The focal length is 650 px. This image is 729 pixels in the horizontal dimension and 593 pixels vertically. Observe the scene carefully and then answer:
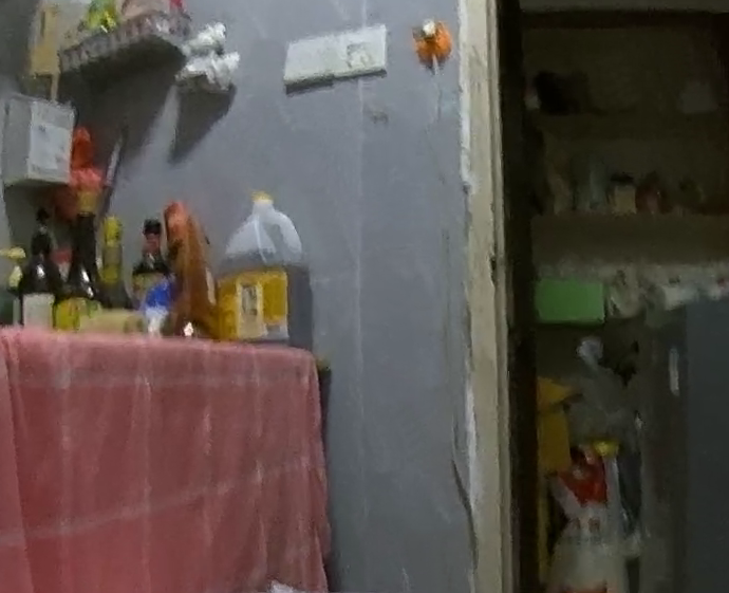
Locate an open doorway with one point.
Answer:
[665,292]

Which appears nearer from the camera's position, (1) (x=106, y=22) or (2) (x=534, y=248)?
(1) (x=106, y=22)

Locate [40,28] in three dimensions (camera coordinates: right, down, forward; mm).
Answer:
(-582, -506, 985)

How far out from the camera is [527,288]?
1.809m

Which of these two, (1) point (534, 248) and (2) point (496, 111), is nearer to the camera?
(2) point (496, 111)

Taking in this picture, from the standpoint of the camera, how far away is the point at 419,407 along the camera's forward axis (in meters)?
0.926

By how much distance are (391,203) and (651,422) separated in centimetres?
91.5

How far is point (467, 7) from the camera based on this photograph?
1.000 m

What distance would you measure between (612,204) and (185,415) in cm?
188.9

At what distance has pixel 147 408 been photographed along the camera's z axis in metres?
0.536

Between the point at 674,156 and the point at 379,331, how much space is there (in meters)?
1.635

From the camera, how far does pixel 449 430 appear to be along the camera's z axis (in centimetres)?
91.1

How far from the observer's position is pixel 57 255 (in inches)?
37.74

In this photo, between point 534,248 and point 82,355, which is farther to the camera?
point 534,248

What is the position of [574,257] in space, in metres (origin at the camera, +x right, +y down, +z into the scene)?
(0.697, -0.149, 2.128)

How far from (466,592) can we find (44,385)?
27.41 inches

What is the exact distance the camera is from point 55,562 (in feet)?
1.330

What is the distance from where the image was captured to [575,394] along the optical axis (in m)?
1.816
